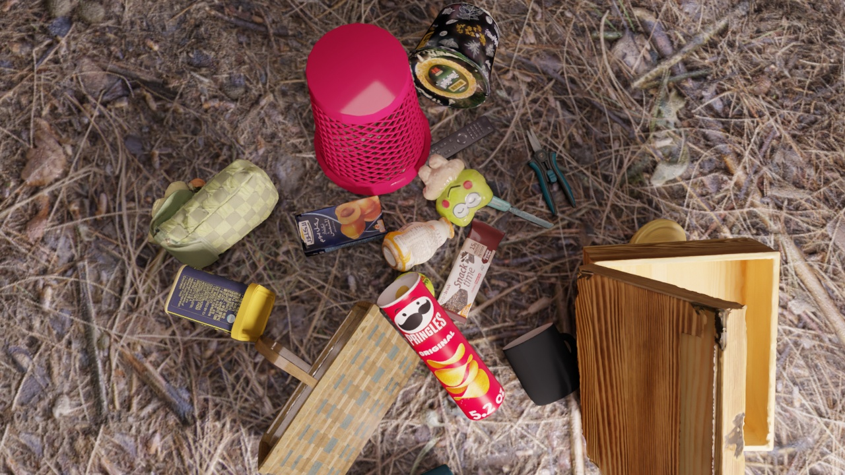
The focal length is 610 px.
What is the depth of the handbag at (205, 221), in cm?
87.6
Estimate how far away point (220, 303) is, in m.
0.797
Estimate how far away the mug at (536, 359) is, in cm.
89.1
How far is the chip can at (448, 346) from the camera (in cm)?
84.5
